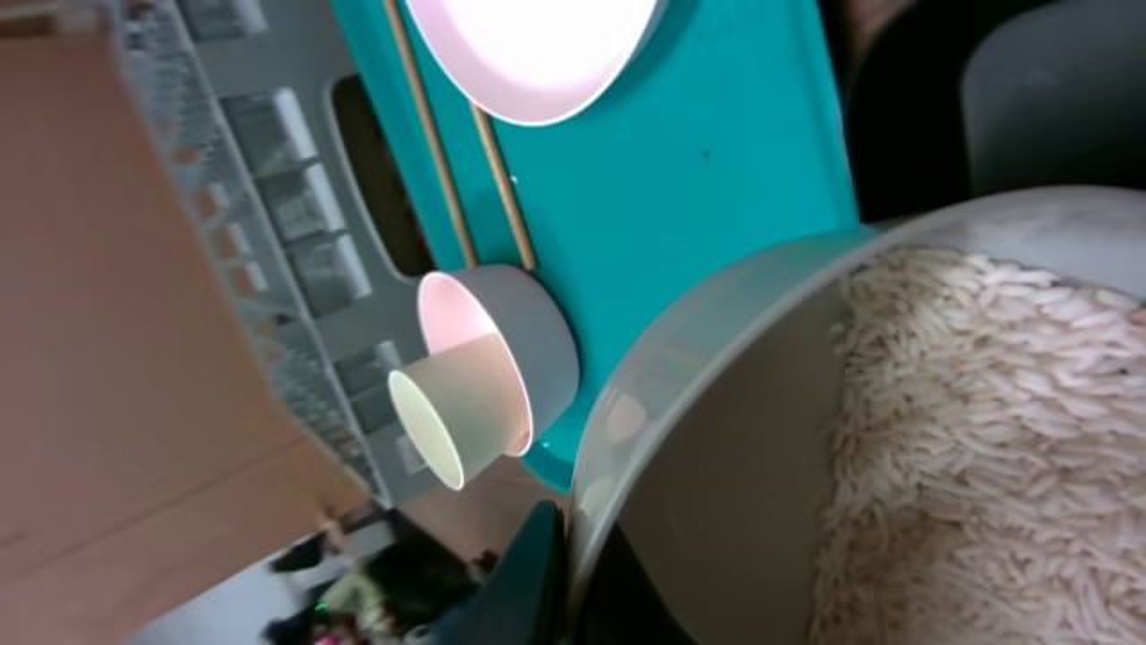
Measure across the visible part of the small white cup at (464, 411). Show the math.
Real size ≈ 6.6 cm
Edge pixels: (440, 351), (486, 464)
Size in the image = sqrt((486 - 440)^2 + (464 - 351)^2) = 122 px
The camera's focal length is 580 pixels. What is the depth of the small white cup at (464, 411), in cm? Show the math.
Depth = focal length * real size / size in the image = 580 * 6.6 / 122 = 31.4 cm
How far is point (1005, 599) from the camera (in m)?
0.117
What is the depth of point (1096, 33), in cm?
12.3
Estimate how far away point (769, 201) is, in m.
0.200
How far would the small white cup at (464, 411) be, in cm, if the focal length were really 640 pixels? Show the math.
Depth = focal length * real size / size in the image = 640 * 6.6 / 122 = 34.6 cm
